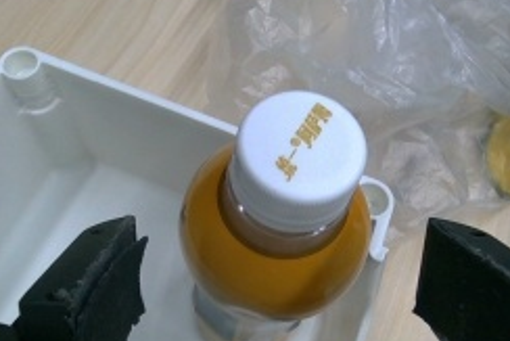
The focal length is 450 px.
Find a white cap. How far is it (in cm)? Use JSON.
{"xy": [299, 151], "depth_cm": 10.0}
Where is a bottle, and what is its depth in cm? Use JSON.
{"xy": [274, 214], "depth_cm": 10.4}
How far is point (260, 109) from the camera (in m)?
0.104
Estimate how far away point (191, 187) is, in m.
0.138
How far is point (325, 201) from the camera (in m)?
0.098
